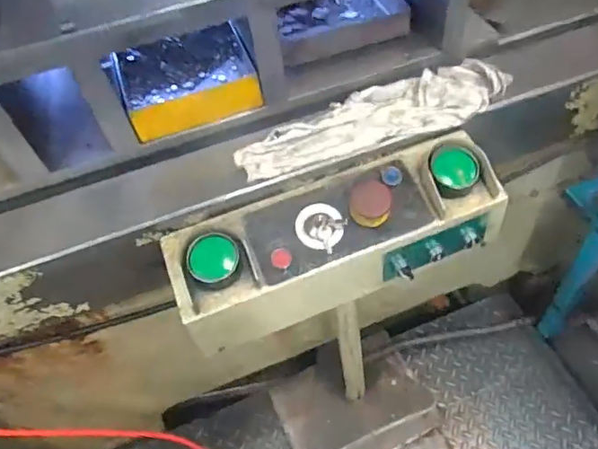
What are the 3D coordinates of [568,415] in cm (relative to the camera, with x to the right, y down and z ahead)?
(75.1, 52.8, 139.6)

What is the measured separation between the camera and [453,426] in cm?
136.0

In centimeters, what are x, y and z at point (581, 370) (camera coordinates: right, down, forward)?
(82.8, 42.5, 146.3)

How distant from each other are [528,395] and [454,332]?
0.256 meters

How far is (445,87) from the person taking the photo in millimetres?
778

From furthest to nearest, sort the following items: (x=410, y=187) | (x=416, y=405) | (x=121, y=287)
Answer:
(x=416, y=405)
(x=121, y=287)
(x=410, y=187)

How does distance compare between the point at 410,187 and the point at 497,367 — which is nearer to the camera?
the point at 410,187

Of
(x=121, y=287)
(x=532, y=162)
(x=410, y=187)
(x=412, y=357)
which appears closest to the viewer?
(x=410, y=187)

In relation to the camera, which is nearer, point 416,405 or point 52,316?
point 52,316

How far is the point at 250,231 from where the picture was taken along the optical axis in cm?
73.9

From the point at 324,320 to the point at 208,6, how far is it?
813 millimetres

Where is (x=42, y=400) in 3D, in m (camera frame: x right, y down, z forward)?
(-0.510, 0.347, 1.032)

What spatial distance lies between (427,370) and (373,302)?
0.295m

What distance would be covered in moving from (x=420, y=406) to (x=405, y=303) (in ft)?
0.875

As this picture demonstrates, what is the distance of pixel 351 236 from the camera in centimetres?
72.0

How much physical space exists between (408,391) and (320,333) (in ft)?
0.966

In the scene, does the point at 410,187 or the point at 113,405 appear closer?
the point at 410,187

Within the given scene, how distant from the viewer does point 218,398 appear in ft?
4.459

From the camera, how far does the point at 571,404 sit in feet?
4.625

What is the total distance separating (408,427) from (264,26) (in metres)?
1.056

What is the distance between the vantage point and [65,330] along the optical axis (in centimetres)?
88.0

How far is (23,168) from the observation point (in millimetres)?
759

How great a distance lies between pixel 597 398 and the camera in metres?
1.455
